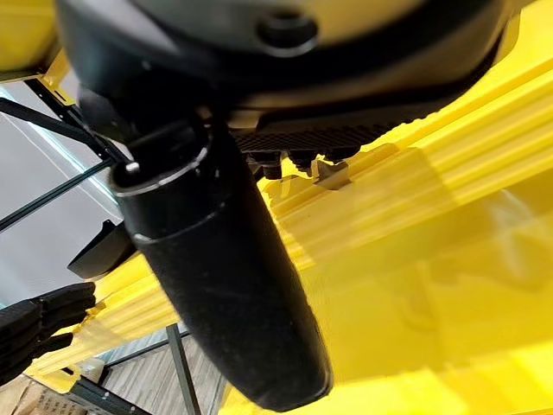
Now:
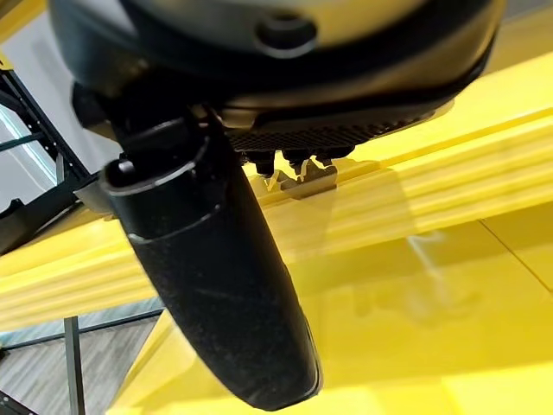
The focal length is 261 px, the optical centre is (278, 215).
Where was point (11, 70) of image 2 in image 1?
[73, 104]
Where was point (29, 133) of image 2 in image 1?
[100, 161]
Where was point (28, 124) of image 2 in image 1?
[97, 152]
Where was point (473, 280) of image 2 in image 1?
out of view
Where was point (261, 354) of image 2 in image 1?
on the gripper
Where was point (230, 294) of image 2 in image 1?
on the gripper
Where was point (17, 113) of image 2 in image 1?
[87, 144]
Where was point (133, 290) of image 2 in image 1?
hidden
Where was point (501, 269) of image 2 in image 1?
out of view
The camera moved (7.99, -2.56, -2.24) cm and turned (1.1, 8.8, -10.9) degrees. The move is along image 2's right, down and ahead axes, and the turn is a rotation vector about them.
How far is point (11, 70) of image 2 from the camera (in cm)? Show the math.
In image 1: (73, 104)
Lens distortion: too large to triangulate
Estimated depth ≈ 59.3 cm
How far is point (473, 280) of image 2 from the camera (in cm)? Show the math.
In image 1: out of view, so can't triangulate
Estimated depth ≈ 43.9 cm
